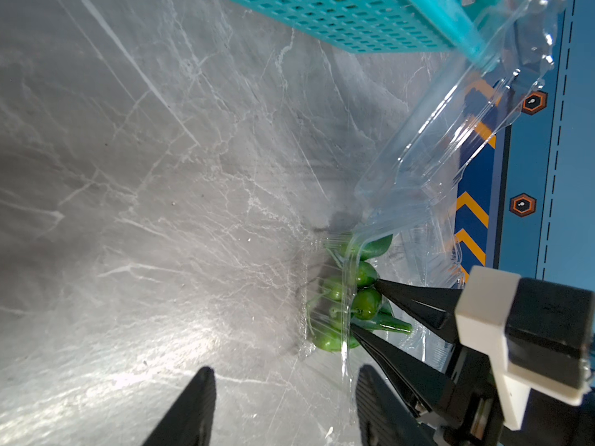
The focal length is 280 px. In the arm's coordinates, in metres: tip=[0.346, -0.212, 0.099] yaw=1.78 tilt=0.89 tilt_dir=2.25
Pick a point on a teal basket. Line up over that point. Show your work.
Teal basket: at (370, 24)
Going straight down, the gripper lands at: (174, 311)
Error right in the picture ≈ 0.095 m
Error up in the picture ≈ 0.150 m
Picture right, in the arm's axes = (cos(yaw), sin(yaw)) = (cos(1.78), sin(1.78)) = (-0.208, 0.978)
Picture up, in the arm's axes = (-sin(yaw), cos(yaw)) = (-0.978, -0.208)
Move = error right × picture right + error up × picture up = 0.095 × (-0.208, 0.978) + 0.150 × (-0.978, -0.208) = (-0.166, 0.062) m
Target = tip + move = (0.346, -0.212) + (-0.166, 0.062) = (0.180, -0.150) m
Length of the move = √((-0.166)² + 0.062²) = 0.177 m
Lined up before the move (within 0.02 m)? 0.177 ≥ 0.02, so no
